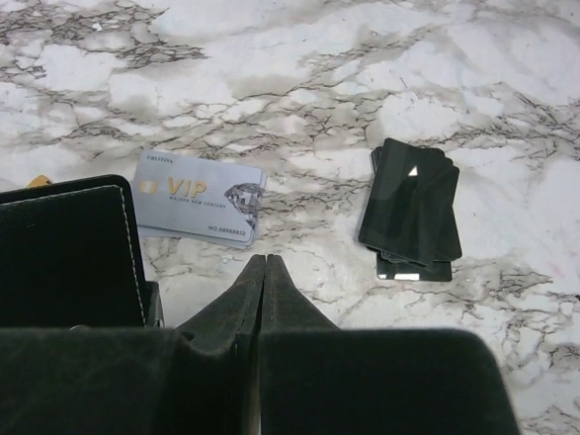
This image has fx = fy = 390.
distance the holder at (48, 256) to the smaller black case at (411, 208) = 9.0 in
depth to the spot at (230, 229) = 10.3 in
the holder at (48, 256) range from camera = 4.5 in
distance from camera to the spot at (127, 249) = 5.1 in
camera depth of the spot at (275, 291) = 4.1 in
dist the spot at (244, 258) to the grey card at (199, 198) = 2.0 in
